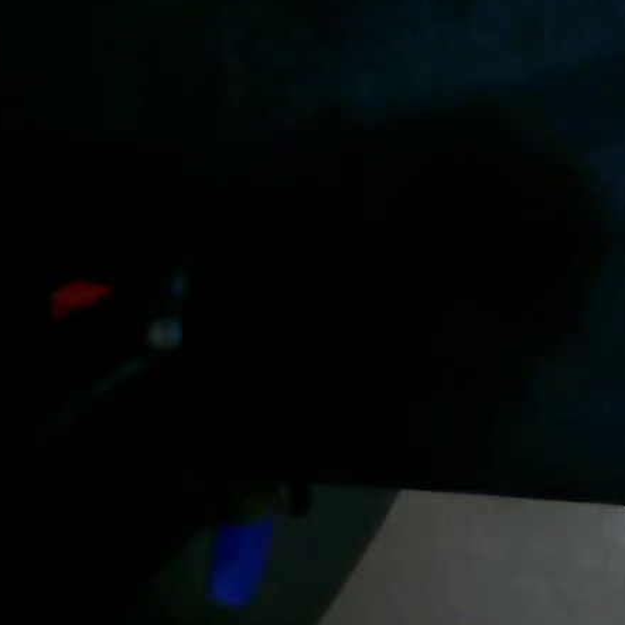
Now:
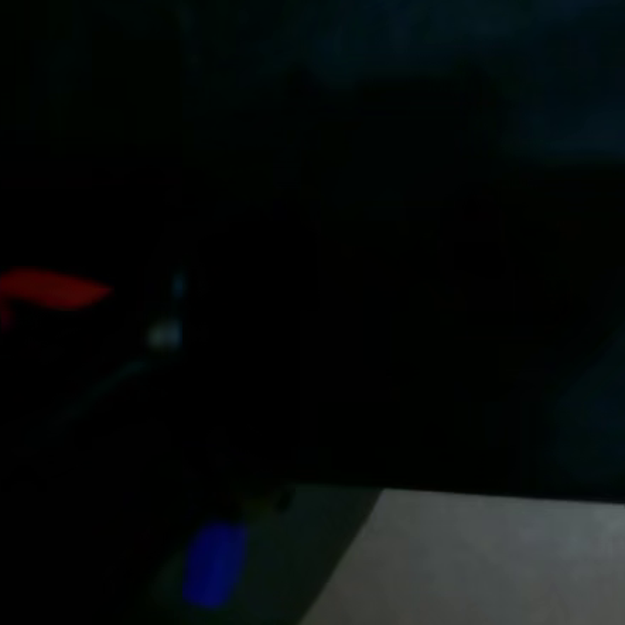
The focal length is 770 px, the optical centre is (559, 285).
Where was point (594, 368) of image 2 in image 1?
[596, 378]
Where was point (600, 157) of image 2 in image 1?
[601, 187]
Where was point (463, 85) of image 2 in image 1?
[478, 122]
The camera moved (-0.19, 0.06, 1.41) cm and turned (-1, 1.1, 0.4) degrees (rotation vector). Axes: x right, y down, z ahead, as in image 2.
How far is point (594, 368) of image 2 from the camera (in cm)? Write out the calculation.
In image 1: (596, 378)
Lens distortion: small
Corrected for the turn = (596, 378) rotated by (1, -1.1, -0.4) degrees = (582, 364)
Disparity in x = 582 - 594 = -12 px
Pixels from centre = 582 - 559 = 23 px
Depth = (focal length * move right - pixels from centre * move ahead) / disparity = (770 * (-0.19) - 23 * 1.41) / (-12) = (-146.3 - 32.43) / (-12) = -178.73 / (-12) = 14.9 cm
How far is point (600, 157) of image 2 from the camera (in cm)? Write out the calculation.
In image 1: (601, 187)
Lens distortion: small
Corrected for the turn = (601, 187) rotated by (1, -1.1, -0.4) degrees = (586, 173)
Disparity in y = 173 - 157 = 16 px
Pixels from centre = 173 - 285 = -112 px
Depth = (focal length * move down - pixels from centre * move ahead) / disparity = (770 * 0.06 - (-112) * 1.41) / 16 = (46.2 - (-157.92)) / 16 = 204.12 / 16 = 12.8 cm
